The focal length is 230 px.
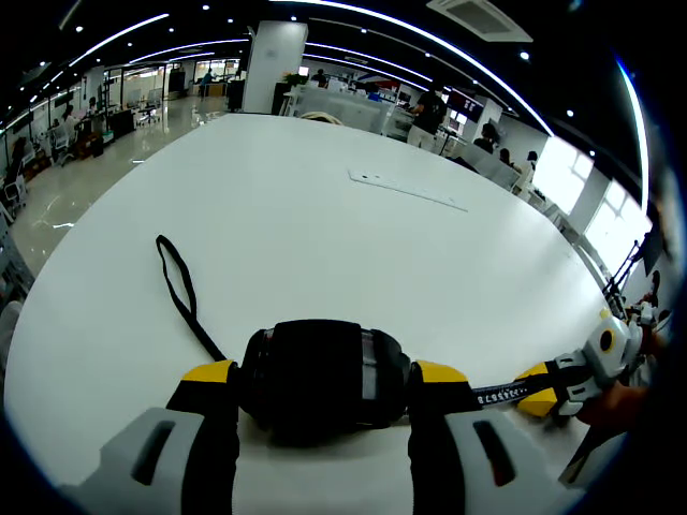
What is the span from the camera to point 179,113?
3.034 meters

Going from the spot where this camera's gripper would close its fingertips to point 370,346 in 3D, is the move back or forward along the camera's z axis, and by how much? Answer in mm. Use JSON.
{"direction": "back", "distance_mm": 30}

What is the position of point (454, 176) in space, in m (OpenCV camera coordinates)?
(0.431, -0.310, 0.691)

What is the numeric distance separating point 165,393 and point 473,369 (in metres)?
0.262

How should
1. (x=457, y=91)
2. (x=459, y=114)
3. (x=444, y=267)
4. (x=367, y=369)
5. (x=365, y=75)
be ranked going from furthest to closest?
(x=365, y=75), (x=459, y=114), (x=457, y=91), (x=444, y=267), (x=367, y=369)

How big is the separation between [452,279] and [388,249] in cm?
9.4

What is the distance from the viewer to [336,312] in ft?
0.627

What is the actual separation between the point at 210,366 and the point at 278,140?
559mm

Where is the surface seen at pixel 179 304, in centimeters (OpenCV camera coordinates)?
(-11.7, 3.2, 14.1)

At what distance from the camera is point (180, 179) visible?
28.7cm

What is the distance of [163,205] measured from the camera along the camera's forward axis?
0.773ft

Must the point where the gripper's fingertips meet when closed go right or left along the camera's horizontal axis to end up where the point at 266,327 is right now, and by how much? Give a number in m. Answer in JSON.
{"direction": "left", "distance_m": 0.056}

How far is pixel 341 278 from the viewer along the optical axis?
22.0cm

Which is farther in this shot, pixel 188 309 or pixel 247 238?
pixel 247 238

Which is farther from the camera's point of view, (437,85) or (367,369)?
(437,85)

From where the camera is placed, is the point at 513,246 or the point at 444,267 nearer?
the point at 444,267

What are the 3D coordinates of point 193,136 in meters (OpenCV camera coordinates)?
(-0.378, -0.338, 0.452)

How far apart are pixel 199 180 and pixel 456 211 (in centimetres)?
50.0

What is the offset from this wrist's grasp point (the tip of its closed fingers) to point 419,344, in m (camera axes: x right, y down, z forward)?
(0.072, 0.015, 0.068)

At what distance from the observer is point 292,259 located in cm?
22.3

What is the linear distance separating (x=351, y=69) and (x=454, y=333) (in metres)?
6.896

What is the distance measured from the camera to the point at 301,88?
2405mm

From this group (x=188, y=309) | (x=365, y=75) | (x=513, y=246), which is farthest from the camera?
(x=365, y=75)

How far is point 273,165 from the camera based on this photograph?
378mm

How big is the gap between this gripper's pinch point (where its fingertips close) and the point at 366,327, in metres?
0.075

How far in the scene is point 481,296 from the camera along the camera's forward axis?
25.3 centimetres

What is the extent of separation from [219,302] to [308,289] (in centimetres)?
8.0
